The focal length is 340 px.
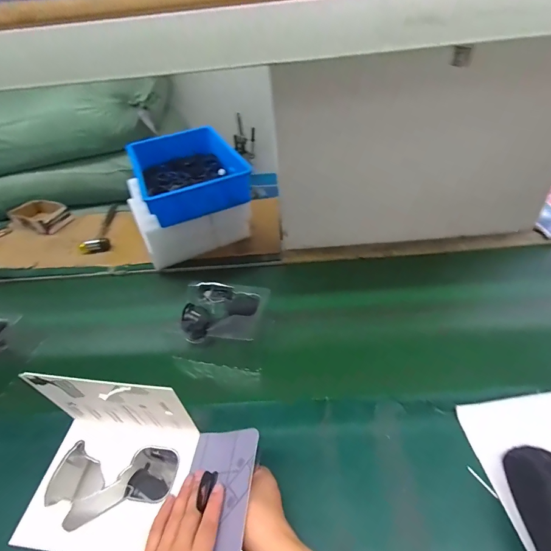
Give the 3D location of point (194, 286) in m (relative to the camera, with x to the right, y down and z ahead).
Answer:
(-0.181, 0.024, 0.765)

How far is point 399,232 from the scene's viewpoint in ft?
2.74

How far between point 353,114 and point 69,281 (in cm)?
86.9

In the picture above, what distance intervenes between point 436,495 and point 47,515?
0.53m

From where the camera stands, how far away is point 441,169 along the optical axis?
2.514 feet

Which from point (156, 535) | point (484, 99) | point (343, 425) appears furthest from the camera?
point (484, 99)

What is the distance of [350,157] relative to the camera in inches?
30.50

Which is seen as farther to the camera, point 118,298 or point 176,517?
point 118,298

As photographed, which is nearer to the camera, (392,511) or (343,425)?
(392,511)

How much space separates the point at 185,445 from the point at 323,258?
58.5cm

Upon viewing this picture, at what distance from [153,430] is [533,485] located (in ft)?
1.69

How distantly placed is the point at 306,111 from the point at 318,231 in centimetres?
28.1

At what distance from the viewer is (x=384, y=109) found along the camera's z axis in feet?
2.37

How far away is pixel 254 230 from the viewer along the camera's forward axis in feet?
3.20

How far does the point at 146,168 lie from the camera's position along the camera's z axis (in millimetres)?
1131

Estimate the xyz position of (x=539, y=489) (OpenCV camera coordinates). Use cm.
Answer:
(32.7, 26.5, 42.3)

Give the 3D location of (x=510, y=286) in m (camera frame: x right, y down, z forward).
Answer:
(0.534, 0.025, 0.773)

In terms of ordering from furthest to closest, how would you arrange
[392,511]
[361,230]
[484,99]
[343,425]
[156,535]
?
[361,230]
[484,99]
[343,425]
[392,511]
[156,535]

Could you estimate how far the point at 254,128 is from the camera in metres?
2.69

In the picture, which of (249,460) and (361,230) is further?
(361,230)

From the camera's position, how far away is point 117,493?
1.490ft

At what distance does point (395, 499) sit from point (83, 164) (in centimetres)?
206.4

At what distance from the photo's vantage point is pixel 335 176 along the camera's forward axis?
0.80 metres
